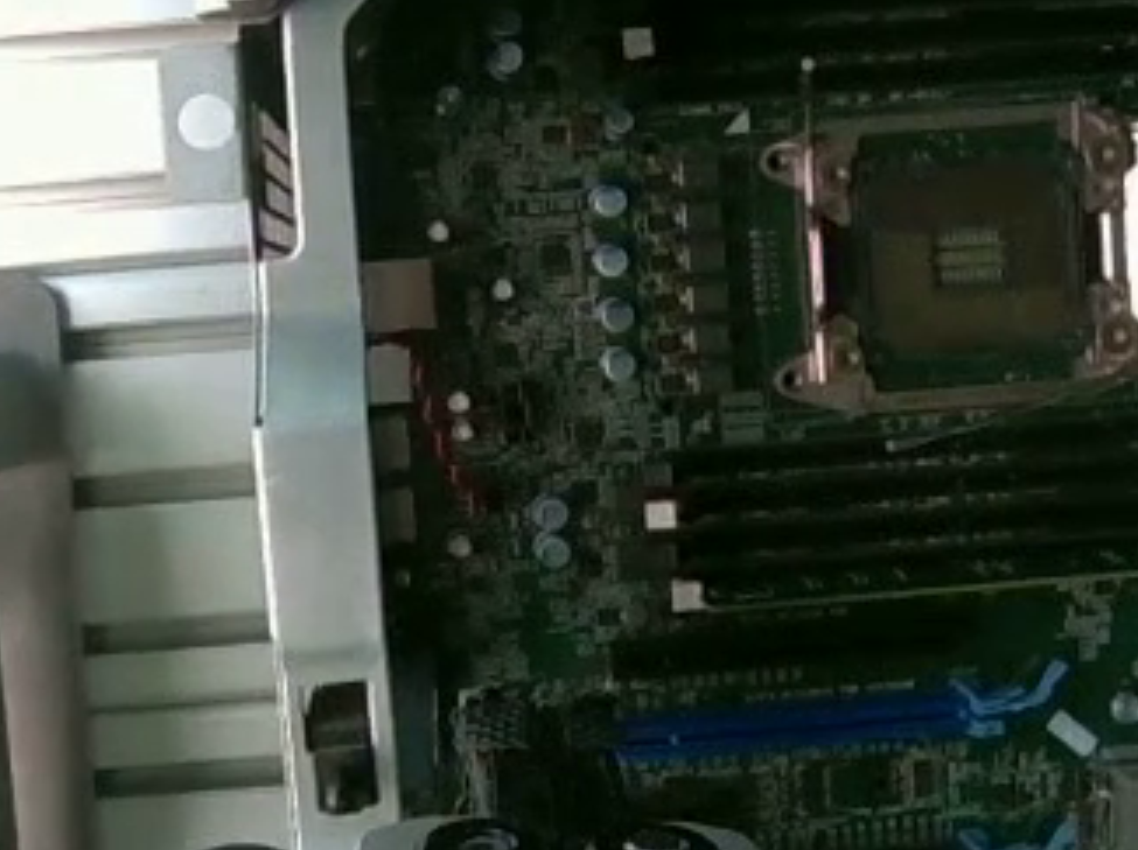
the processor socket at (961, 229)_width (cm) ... 8.2
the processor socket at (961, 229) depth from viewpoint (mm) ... 351
